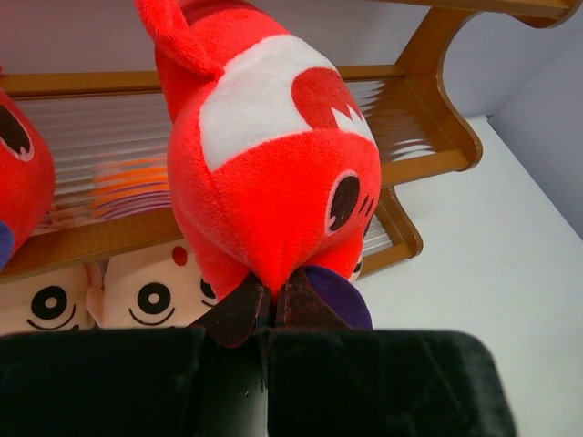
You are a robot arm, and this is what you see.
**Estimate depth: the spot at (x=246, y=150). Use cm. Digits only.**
10.5

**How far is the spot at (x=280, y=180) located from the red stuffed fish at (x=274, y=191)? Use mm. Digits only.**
4

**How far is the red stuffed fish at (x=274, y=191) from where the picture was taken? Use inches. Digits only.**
4.2

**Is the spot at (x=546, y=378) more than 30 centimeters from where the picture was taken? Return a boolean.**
true

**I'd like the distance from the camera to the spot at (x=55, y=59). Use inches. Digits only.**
9.3

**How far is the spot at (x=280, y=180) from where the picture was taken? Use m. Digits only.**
0.106

